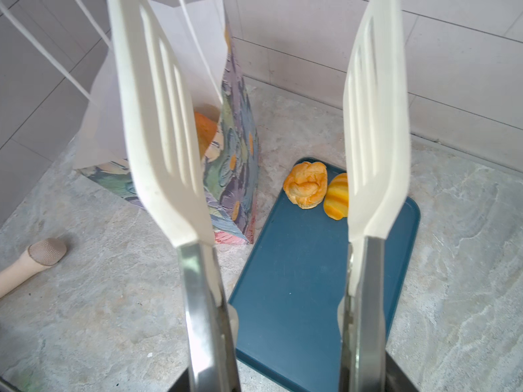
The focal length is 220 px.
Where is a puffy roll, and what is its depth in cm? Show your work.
Pixel: (306, 184)
Opposite edges: (283, 185), (327, 185)
Apparent size = 327 - 283 = 44 px
Physical size ≈ 8.3 cm
Distance = focal length · physical size / apparent size = 220 · 8.3 / 44 = 41.5 cm
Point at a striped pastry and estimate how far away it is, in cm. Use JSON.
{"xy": [336, 202], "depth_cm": 41.5}
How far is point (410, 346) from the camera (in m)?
0.380
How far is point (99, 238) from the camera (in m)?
0.452
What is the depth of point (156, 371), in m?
0.380
